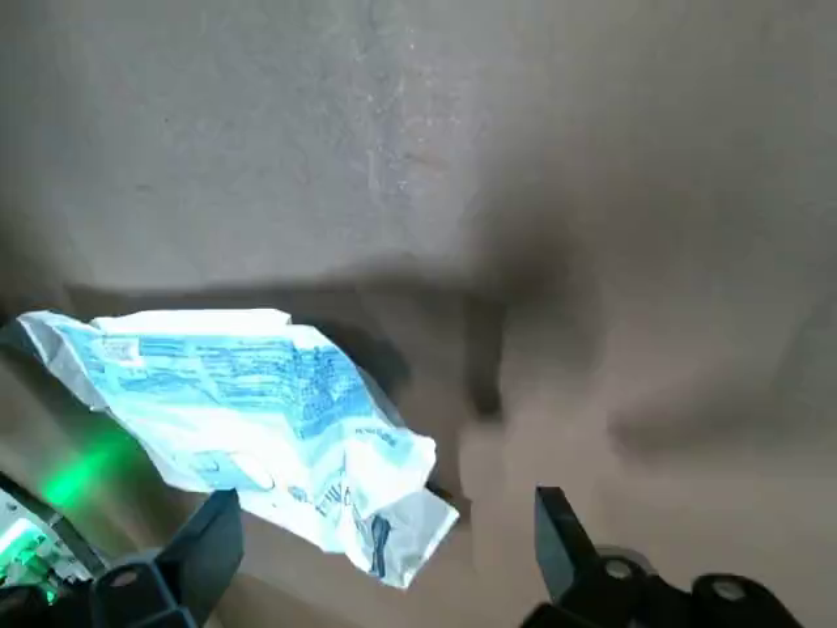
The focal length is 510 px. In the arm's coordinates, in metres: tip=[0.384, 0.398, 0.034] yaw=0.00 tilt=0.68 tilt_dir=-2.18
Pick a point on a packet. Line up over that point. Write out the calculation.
Packet: pixel (242, 404)
Spot straight below the gripper: (412, 459)
Offset right in the image ≈ -0.070 m
Offset up in the image ≈ -0.005 m (measured in the arm's xy plane; from this camera angle, the point appears above the landing spot)
Image right, in the arm's axes = (cos(yaw), sin(yaw)) = (cos(0.00), sin(0.00)) = (1.000, 0.000)
Image up, in the arm's axes = (-sin(yaw), cos(yaw)) = (0.000, 1.000)
Move = offset right · image right + offset up · image up = -0.070 · (1.000, 0.000) + (-0.005) · (0.000, 1.000) = (-0.070, -0.005) m
Target = tip + move = (0.384, 0.398) + (-0.070, -0.005) = (0.314, 0.393) m
Length of the move = √((-0.070)² + (-0.005)²) = 0.070 m
Lined up to begin with (within 0.02 m)? 0.070 ≥ 0.02, so no
